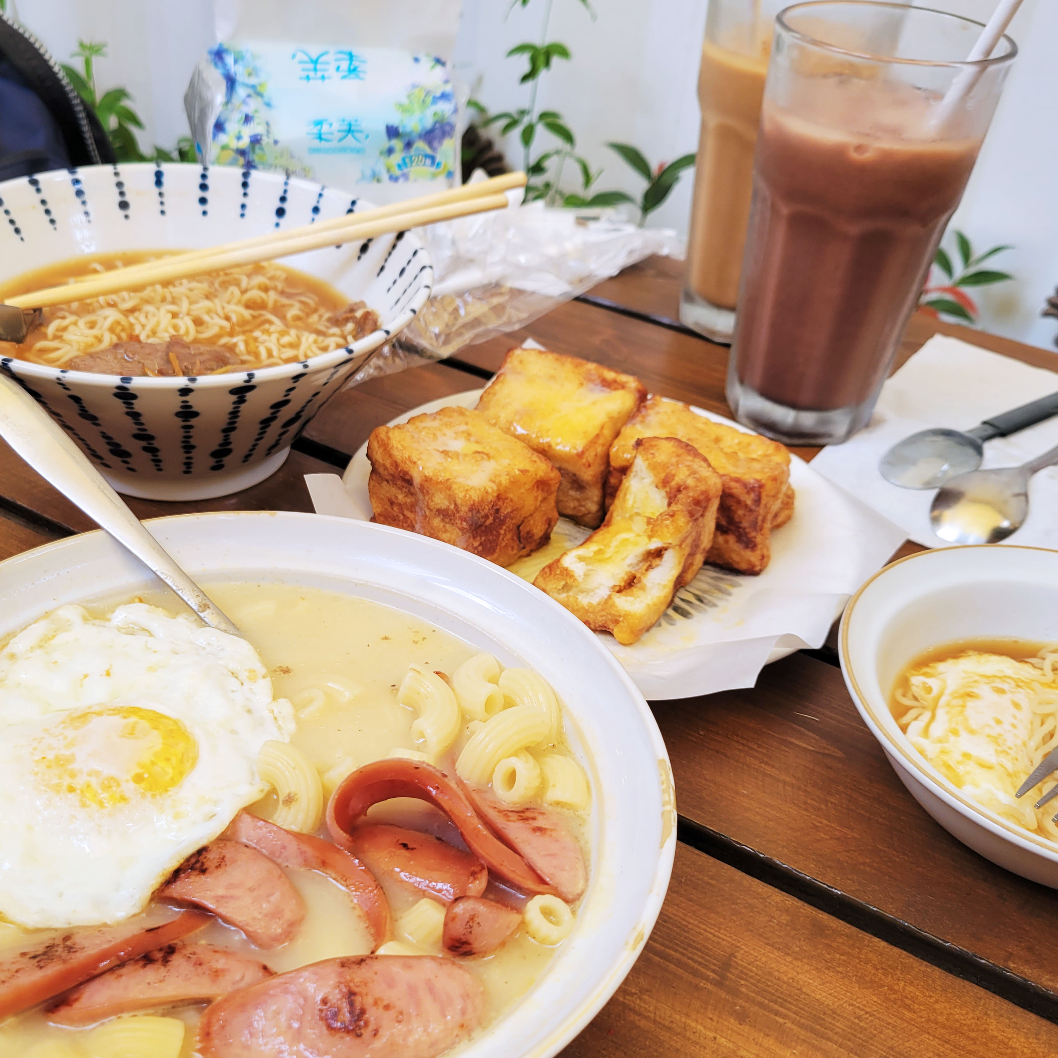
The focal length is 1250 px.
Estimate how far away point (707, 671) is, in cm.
35.8
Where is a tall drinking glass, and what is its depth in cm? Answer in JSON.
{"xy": [850, 204], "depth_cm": 44.0}
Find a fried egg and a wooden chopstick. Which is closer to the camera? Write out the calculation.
Fried egg: at (78, 767), depth ≈ 29.6 cm
Wooden chopstick: at (287, 242), depth ≈ 43.1 cm
Depths: 29.6 < 43.1
Closer to the camera: fried egg
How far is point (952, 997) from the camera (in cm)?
30.4
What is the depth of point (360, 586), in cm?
34.8
